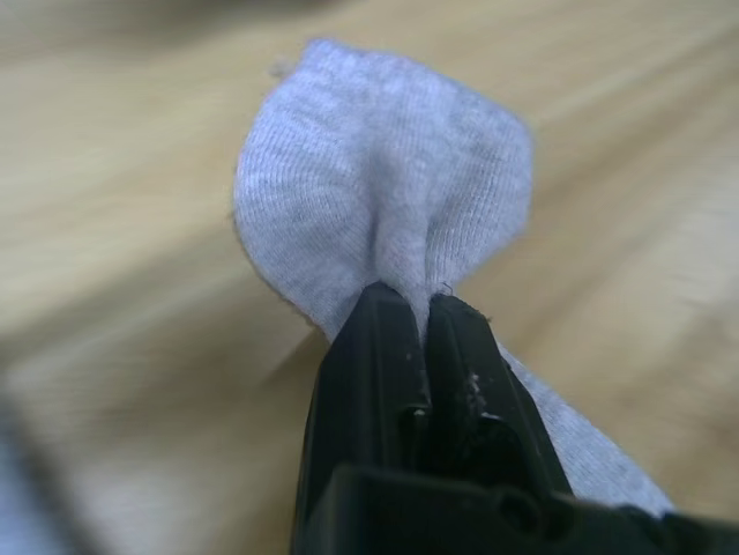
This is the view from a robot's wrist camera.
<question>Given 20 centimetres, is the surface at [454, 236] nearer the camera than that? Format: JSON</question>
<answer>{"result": true}</answer>
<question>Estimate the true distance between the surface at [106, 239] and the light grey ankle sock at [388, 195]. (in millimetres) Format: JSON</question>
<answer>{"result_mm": 72}</answer>
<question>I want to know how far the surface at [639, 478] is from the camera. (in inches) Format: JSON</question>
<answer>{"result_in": 3.7}</answer>
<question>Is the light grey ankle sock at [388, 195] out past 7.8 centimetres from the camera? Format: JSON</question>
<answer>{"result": true}</answer>
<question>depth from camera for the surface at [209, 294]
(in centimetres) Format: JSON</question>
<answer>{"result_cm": 11.0}</answer>
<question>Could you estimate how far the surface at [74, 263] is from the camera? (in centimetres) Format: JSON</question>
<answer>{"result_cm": 11.1}</answer>
